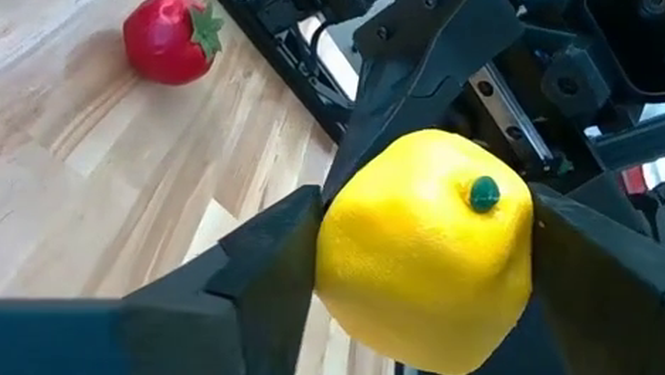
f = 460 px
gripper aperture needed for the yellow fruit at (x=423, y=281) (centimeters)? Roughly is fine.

Maybe 4 centimeters.

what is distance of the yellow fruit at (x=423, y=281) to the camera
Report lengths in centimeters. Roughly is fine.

Its depth is about 9 centimeters.

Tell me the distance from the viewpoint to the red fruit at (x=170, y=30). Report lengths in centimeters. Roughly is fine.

Estimated at 33 centimeters.

